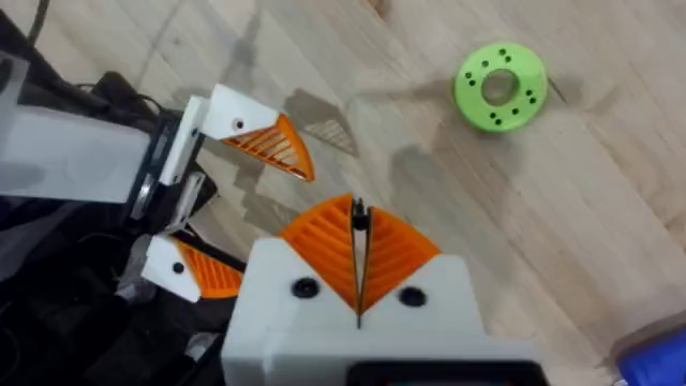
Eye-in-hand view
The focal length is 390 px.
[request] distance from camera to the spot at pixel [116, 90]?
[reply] Roughly 49.1 centimetres.
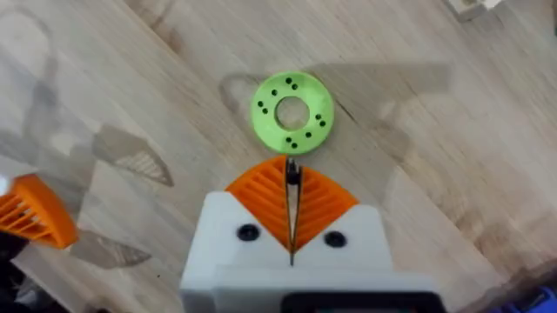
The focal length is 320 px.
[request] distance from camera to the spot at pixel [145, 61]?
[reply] Roughly 35.2 centimetres.
